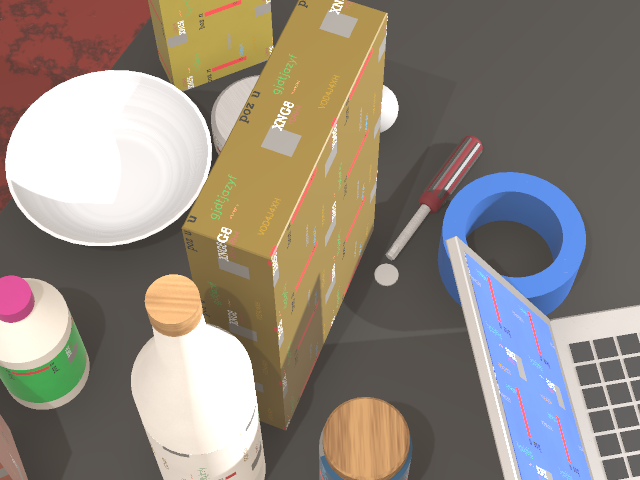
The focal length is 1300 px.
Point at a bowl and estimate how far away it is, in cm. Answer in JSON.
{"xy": [108, 158], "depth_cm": 109.6}
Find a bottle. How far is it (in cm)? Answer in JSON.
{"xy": [39, 345], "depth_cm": 91.1}
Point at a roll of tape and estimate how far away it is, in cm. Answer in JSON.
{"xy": [529, 211], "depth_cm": 104.8}
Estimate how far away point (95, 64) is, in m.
2.068
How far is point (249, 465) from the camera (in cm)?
89.2
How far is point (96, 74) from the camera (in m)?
1.091
